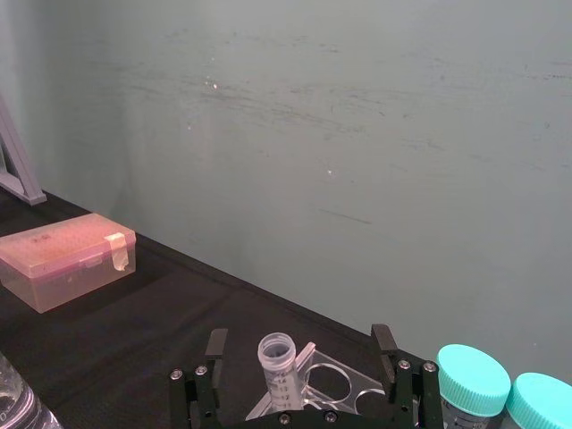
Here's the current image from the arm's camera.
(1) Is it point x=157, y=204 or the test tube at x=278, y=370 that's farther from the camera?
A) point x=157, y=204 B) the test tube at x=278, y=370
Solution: A
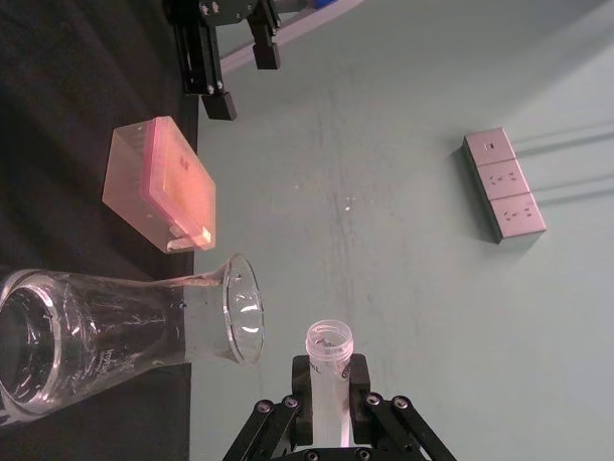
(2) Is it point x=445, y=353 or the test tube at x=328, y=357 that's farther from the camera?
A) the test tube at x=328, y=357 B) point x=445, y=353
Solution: B
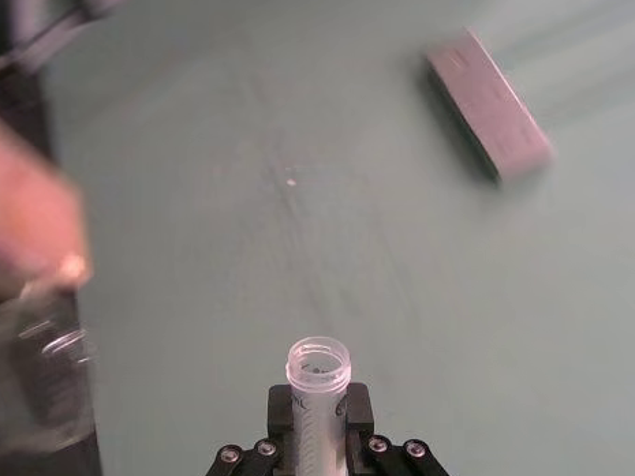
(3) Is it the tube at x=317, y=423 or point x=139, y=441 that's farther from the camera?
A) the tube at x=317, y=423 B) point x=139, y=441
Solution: B
